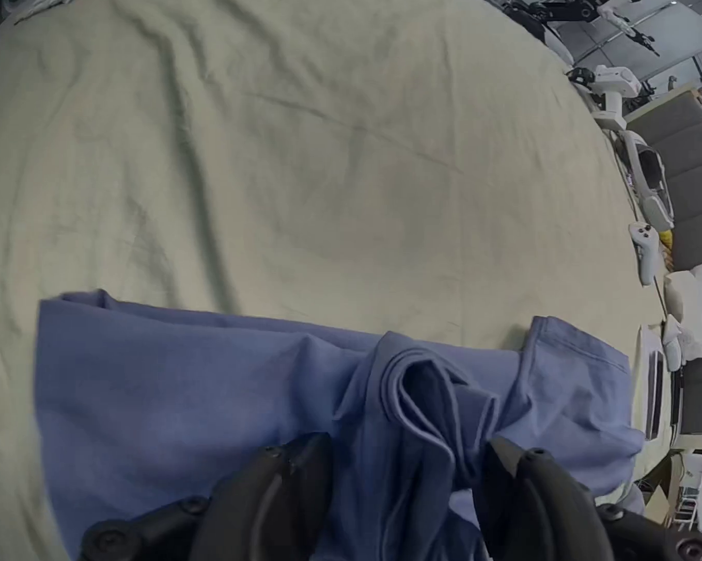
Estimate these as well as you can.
1. Could you estimate how far the surface at 195,275 is from the camera?
0.135 m.
2. I'd like the distance from the camera to the surface at 556,165.
0.301 m.
3. Guess how far the surface at 283,275 is from the lens.
0.151 m.
4. What's the depth to the surface at 275,480?
0.063 m.
5. From the camera, how far is the surface at 185,206?
0.143 m.
6. What's the camera depth reading for the surface at 189,493?
0.088 m.
